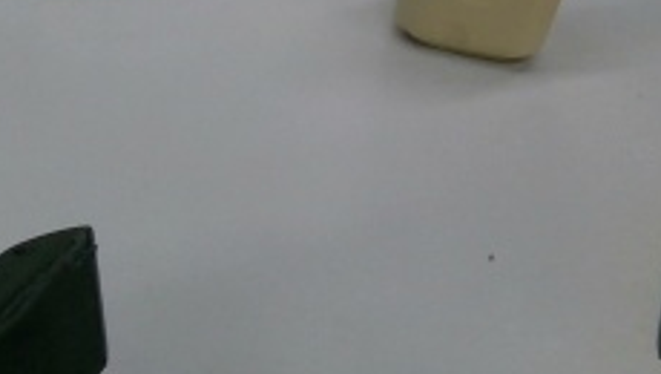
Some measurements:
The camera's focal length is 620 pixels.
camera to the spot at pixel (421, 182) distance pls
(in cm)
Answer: I'd estimate 25.6 cm.
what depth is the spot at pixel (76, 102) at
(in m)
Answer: It's roughly 0.269 m from the lens.
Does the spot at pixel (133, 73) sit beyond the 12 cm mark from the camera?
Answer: Yes.
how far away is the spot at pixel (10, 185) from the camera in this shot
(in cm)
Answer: The depth is 22.6 cm.
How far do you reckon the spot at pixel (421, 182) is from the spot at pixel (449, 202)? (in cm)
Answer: My estimate is 1.5 cm.
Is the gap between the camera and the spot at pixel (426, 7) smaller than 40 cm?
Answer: Yes.
